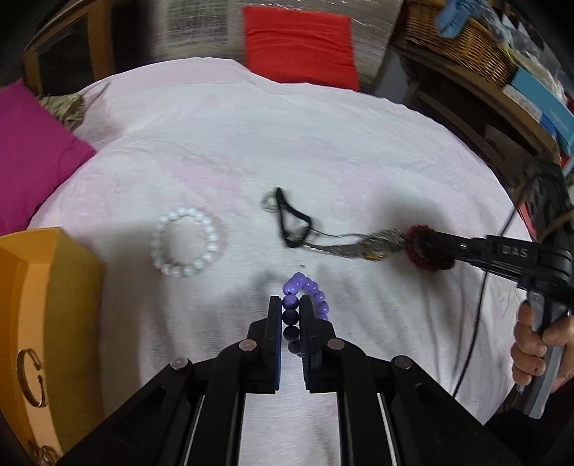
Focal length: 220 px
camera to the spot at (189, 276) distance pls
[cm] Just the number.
15.6
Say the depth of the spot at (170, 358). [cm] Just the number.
12.0
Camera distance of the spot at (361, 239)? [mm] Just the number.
198
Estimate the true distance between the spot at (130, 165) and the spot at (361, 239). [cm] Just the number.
28.7
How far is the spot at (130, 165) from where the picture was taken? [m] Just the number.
0.216
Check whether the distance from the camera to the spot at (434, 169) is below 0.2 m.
Nope.
